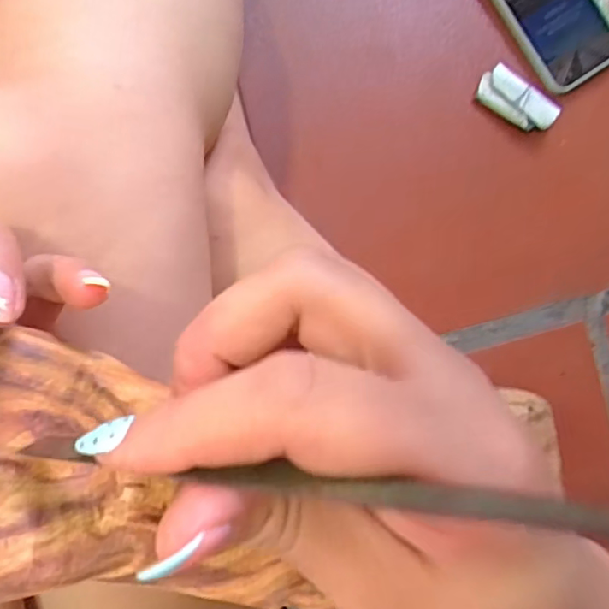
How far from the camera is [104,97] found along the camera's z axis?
210 millimetres

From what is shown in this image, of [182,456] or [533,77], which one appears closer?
[182,456]

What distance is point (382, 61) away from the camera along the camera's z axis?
0.46m

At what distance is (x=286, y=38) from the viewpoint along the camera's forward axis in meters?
0.44

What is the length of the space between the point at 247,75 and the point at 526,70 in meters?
0.23

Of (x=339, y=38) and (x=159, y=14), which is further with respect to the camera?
(x=339, y=38)

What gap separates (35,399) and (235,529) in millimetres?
71

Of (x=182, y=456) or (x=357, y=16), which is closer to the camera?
(x=182, y=456)

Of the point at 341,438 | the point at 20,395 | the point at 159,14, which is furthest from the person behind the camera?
the point at 159,14

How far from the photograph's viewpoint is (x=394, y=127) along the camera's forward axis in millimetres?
452

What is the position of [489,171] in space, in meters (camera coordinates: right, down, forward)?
(0.154, -0.110, 0.456)

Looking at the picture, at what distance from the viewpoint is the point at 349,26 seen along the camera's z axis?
0.45 m

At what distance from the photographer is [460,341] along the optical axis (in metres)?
0.44

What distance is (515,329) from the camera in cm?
44.9

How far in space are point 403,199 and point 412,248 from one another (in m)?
0.04

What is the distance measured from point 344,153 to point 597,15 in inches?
9.98

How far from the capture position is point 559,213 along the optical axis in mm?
463

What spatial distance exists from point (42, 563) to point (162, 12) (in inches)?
8.87

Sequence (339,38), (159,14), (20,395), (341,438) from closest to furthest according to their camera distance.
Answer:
(341,438)
(20,395)
(159,14)
(339,38)

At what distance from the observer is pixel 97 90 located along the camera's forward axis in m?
0.21

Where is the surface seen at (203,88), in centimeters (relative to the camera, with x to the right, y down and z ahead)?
(-4.8, -10.3, 26.1)

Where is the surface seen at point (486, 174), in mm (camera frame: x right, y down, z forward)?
(151, -108, 455)

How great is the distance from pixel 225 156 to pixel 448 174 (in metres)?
0.22
